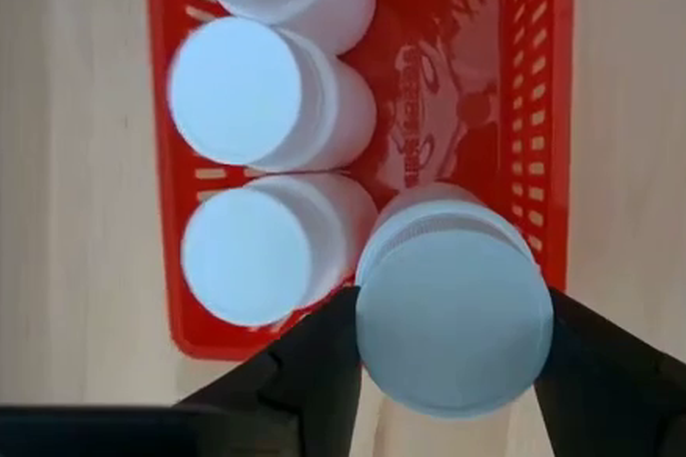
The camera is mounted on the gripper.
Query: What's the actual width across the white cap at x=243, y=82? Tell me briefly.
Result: 0.035 m wide.
